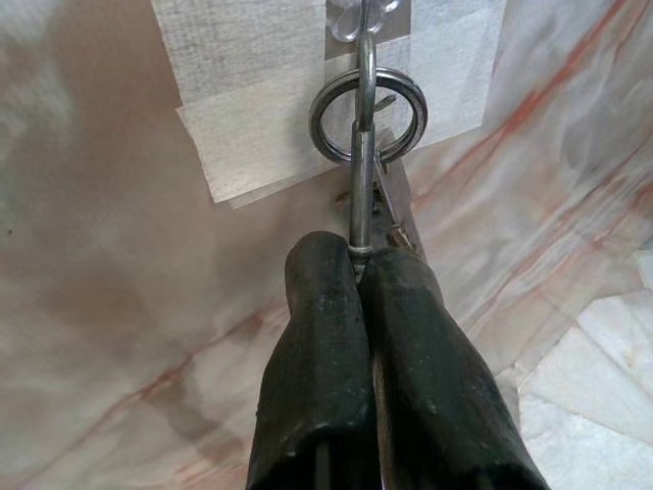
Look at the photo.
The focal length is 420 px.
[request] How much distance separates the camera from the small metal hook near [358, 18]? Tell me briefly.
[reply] I'd estimate 9.5 cm.
